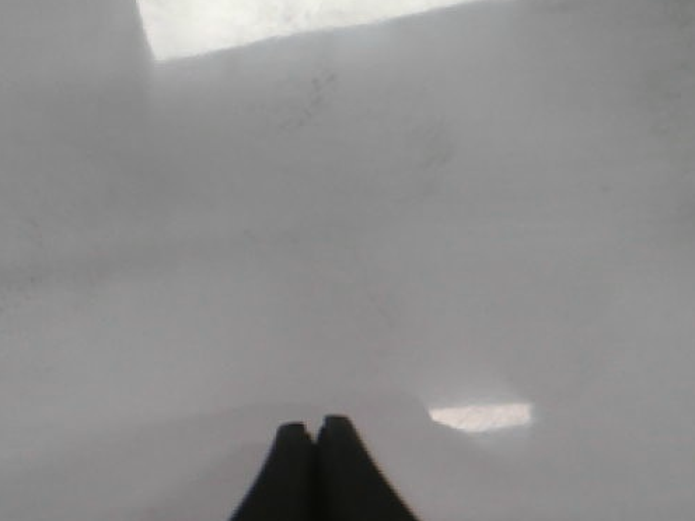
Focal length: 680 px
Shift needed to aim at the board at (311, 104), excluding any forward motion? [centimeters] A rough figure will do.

0 centimetres to the left and 6 centimetres up

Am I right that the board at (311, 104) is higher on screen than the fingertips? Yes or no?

Yes

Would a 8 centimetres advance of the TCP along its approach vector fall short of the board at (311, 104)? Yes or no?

No

